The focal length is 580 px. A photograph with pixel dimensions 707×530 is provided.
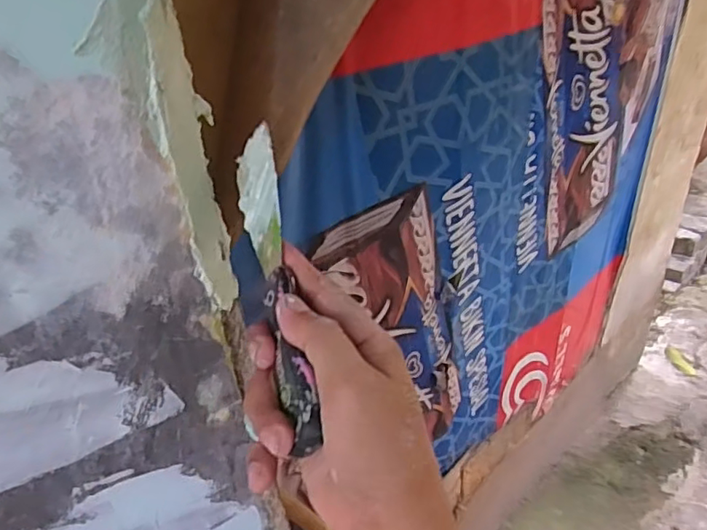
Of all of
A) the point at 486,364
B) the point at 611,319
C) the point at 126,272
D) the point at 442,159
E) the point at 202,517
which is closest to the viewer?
the point at 126,272

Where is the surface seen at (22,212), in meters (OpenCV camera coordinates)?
(-0.161, -0.026, 0.295)

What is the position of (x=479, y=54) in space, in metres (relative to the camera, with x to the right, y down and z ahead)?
(0.183, -0.304, 0.821)

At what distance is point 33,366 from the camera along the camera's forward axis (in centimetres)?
33.3

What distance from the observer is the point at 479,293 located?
3.551 ft

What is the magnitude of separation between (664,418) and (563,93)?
4.621 ft

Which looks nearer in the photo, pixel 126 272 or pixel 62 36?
pixel 62 36

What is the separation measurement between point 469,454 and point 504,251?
1.816 feet

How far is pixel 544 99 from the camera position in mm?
988

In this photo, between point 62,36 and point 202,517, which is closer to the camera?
point 62,36

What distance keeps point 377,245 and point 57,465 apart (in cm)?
55.1

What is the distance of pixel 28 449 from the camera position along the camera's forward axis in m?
0.355

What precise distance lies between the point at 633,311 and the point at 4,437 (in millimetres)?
1891

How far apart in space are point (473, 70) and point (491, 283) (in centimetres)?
43.9

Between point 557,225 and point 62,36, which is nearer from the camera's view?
point 62,36

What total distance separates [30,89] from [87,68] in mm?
26

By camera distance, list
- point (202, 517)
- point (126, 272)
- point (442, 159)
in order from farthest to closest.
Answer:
point (442, 159)
point (202, 517)
point (126, 272)

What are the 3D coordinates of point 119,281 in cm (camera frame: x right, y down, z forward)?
(-13.2, 0.9, 33.8)

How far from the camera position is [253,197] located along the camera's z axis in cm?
36.2

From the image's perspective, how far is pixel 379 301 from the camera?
0.902 meters

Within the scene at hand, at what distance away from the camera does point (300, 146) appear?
689mm

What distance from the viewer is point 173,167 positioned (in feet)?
1.060

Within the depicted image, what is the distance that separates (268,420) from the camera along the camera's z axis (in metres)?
0.265
